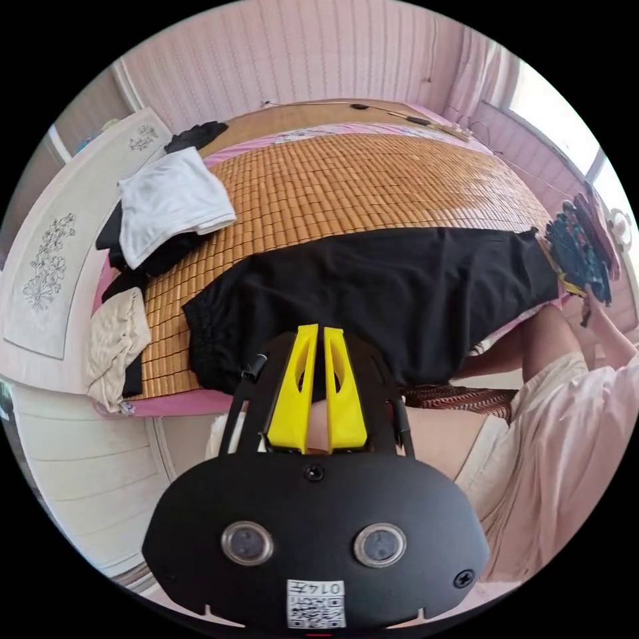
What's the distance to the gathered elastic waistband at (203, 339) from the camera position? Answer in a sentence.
In camera coordinates, the gathered elastic waistband at (203, 339) has a depth of 10.1 in.

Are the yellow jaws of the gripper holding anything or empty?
The yellow jaws are empty.

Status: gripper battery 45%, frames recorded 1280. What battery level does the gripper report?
The gripper reports a battery level of 45%.

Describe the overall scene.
A gripper points toward a bed covered with a brown woven mat, where a large black garment is spread out. More clothes are piled on the left, and a person is sitting at the right beside a bright window. The walls are pale pink.

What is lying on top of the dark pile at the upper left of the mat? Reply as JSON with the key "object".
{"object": "white cloth garment"}

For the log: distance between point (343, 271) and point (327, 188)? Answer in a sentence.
As the crow flies, point (343, 271) to point (327, 188) is 11.1 in.

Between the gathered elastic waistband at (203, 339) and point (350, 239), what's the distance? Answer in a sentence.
Point (350, 239) lies at a distance from the gathered elastic waistband at (203, 339) of about 11.9 in.

